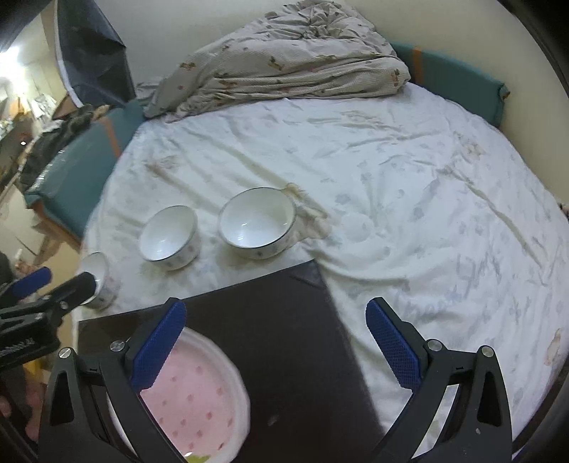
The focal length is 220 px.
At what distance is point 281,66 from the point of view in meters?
0.662

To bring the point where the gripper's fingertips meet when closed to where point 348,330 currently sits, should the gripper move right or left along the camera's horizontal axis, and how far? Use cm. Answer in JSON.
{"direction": "right", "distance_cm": 8.6}

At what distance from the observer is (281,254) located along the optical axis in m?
0.321

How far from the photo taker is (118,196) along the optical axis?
48.1 centimetres

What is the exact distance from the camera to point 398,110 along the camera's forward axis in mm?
524

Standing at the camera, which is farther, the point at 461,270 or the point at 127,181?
the point at 127,181

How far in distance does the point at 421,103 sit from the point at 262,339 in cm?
88.4

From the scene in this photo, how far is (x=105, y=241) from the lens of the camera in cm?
39.7

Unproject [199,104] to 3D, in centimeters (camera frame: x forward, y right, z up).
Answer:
(80.6, -34.0, 58.9)

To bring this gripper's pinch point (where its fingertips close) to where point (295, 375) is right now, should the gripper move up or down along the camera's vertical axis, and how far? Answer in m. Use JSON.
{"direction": "down", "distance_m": 0.123}

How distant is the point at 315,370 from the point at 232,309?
0.441 feet

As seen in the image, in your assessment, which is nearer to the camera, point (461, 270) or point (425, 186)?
point (461, 270)

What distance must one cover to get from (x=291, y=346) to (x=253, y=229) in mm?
191

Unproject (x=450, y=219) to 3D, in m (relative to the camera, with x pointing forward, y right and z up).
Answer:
(0.278, 0.290, 0.029)

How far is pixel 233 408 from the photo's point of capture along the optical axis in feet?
0.568

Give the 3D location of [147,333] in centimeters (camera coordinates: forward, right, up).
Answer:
(7.3, -5.3, -4.0)

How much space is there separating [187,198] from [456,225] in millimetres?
514

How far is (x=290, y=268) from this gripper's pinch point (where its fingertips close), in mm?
175

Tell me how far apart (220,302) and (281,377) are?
131 mm

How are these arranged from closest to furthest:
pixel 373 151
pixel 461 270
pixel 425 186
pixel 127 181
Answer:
pixel 461 270, pixel 425 186, pixel 373 151, pixel 127 181

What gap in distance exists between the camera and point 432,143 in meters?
0.409

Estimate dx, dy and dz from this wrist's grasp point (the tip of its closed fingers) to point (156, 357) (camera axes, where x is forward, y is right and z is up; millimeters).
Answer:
(-57, -51, -14)

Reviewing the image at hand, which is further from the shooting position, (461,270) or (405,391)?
(461,270)

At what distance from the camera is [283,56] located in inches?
25.11

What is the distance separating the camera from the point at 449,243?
25.5cm

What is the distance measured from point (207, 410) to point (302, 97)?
0.879 metres

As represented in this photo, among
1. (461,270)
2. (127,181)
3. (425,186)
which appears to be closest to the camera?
(461,270)
